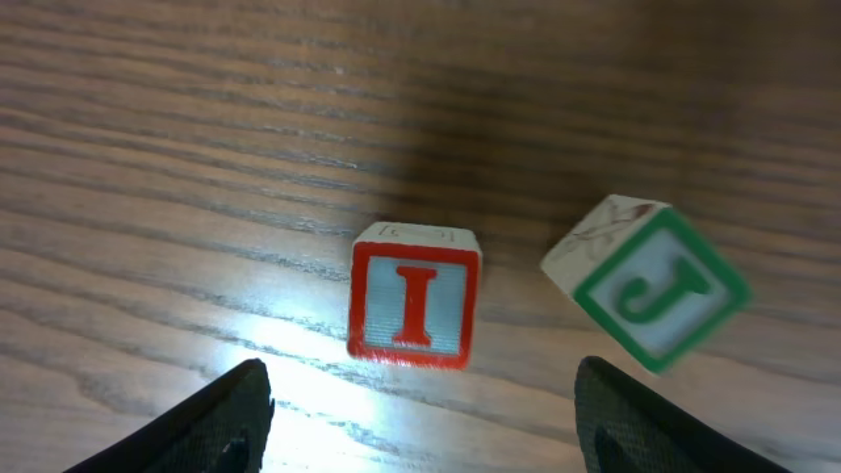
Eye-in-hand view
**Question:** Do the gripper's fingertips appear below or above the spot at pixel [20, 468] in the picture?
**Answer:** Above

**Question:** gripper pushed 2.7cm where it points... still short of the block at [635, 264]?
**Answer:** No

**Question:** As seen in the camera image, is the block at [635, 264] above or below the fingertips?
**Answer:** Above

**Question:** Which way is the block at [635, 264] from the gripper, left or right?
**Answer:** Right

